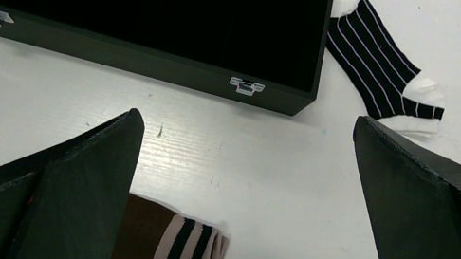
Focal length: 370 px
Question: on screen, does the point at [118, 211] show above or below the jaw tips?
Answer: The point at [118, 211] appears below the jaw tips in the image.

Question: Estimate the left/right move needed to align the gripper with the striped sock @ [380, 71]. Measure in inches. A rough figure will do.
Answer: 6 in to the right, approximately.

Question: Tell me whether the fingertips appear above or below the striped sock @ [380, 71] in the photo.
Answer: In the photo, the fingertips are below the striped sock @ [380, 71].

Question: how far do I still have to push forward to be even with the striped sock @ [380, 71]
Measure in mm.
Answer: About 209 mm, forward only.

